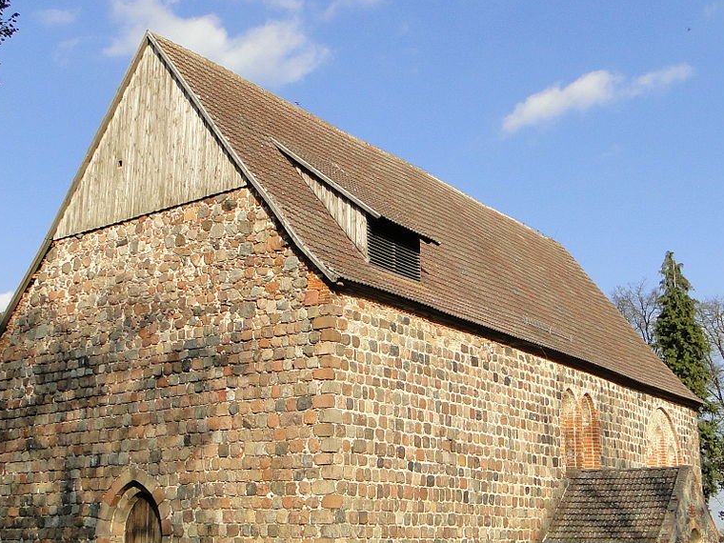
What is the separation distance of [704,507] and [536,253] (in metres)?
10.1

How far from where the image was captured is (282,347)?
658 inches

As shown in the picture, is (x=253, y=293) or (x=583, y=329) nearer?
(x=253, y=293)

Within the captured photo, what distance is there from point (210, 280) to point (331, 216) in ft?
9.08

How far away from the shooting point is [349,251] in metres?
17.9

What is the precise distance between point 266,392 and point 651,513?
9843 millimetres

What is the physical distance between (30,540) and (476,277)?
11872mm

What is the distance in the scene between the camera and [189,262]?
60.8ft

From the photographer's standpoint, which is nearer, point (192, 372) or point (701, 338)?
point (192, 372)

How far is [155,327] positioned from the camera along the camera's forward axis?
18812mm

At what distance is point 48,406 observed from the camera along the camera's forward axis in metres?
20.4

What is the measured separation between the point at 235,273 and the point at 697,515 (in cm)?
1303

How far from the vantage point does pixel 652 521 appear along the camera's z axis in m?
20.6

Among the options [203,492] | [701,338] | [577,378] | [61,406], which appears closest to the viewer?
[203,492]

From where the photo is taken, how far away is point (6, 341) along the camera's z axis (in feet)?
72.1

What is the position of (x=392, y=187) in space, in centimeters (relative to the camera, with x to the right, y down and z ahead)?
(75, -211, 2359)

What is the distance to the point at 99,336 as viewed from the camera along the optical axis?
19811 mm

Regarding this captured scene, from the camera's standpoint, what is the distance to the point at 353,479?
52.4ft

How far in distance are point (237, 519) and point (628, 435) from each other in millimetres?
14019

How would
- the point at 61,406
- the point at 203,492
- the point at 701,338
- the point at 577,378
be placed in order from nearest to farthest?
the point at 203,492, the point at 61,406, the point at 577,378, the point at 701,338

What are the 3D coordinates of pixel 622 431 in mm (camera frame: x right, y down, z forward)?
(7352, 4510, 26169)

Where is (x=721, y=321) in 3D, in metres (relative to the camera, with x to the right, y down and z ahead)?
(17.73, 2.49, 46.20)
